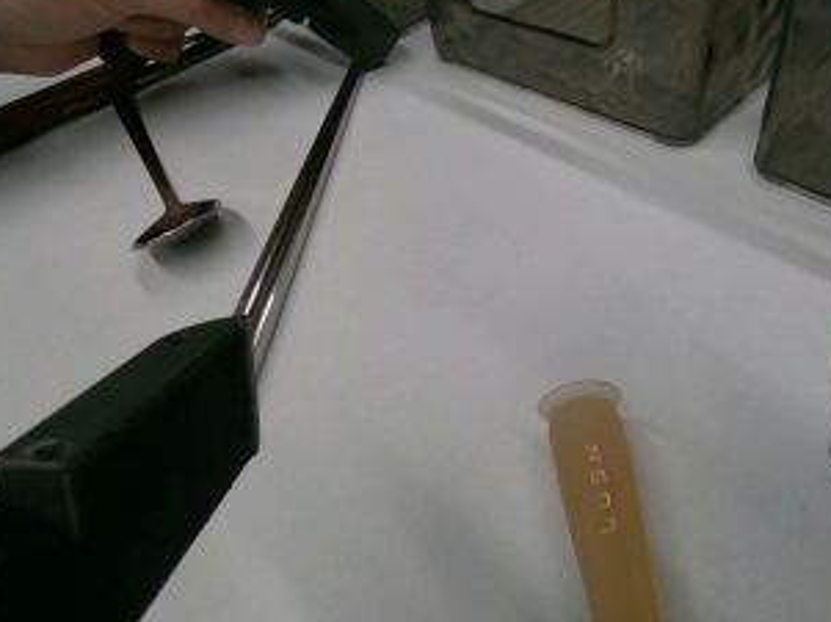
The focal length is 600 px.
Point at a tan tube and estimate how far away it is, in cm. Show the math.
Pixel: (603, 510)
Edges: (564, 511), (637, 497)
Apparent size = √((637 - 564)² + (511 - 497)²) = 74 px
Physical size ≈ 1.6 cm
Distance = focal length × physical size / apparent size = 600 × 1.6 / 74 = 13.0 cm
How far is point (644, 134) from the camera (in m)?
0.235
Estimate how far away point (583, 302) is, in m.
0.185
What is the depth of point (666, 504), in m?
0.140
